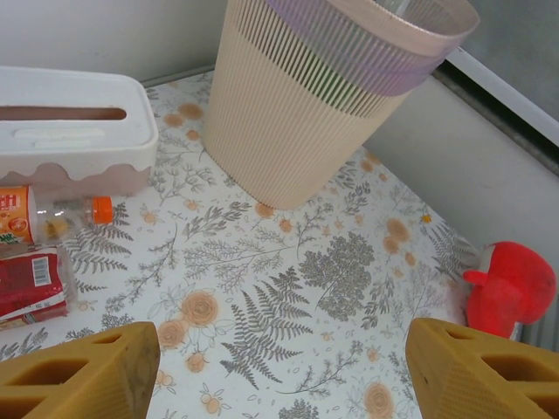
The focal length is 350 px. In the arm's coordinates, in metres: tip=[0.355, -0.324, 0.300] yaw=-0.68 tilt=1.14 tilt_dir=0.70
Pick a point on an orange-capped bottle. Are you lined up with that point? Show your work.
Orange-capped bottle: at (41, 214)
Going straight down, the gripper lands: below the image
Offset right in the image ≈ -0.157 m
Offset up in the image ≈ 0.172 m
Image right, in the arm's axes = (cos(yaw), sin(yaw)) = (cos(-0.68), sin(-0.68)) = (0.778, -0.629)
Image up, in the arm's axes = (-sin(yaw), cos(yaw)) = (0.629, 0.778)
Move = offset right · image right + offset up · image up = -0.157 · (0.778, -0.629) + 0.172 · (0.629, 0.778) = (-0.014, 0.233) m
New position = tip + move = (0.355, -0.324) + (-0.014, 0.233) = (0.341, -0.091) m
Distance to move = √((-0.014)² + 0.233²) = 0.233 m
Lined up (within 0.02 m)? 0.233 ≥ 0.02, so no
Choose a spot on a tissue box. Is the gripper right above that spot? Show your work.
Tissue box: at (79, 130)
Going straight down, the gripper lands: below the image
Offset right in the image ≈ -0.145 m
Offset up in the image ≈ 0.253 m
Image right, in the arm's axes = (cos(yaw), sin(yaw)) = (cos(-0.68), sin(-0.68)) = (0.778, -0.629)
Image up, in the arm's axes = (-sin(yaw), cos(yaw)) = (0.629, 0.778)
Move = offset right · image right + offset up · image up = -0.145 · (0.778, -0.629) + 0.253 · (0.629, 0.778) = (0.046, 0.288) m
New position = tip + move = (0.355, -0.324) + (0.046, 0.288) = (0.401, -0.036) m
Distance to move = √(0.046² + 0.288²) = 0.292 m
Lined up (within 0.02 m)? 0.292 ≥ 0.02, so no
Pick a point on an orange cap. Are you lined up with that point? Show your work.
Orange cap: at (101, 202)
Going straight down, the gripper lands: below the image
Offset right in the image ≈ -0.108 m
Offset up in the image ≈ 0.199 m
Image right, in the arm's axes = (cos(yaw), sin(yaw)) = (cos(-0.68), sin(-0.68)) = (0.778, -0.629)
Image up, in the arm's axes = (-sin(yaw), cos(yaw)) = (0.629, 0.778)
Move = offset right · image right + offset up · image up = -0.108 · (0.778, -0.629) + 0.199 · (0.629, 0.778) = (0.041, 0.223) m
New position = tip + move = (0.355, -0.324) + (0.041, 0.223) = (0.396, -0.101) m
Distance to move = √(0.041² + 0.223²) = 0.227 m
Lined up (within 0.02 m)? 0.227 ≥ 0.02, so no
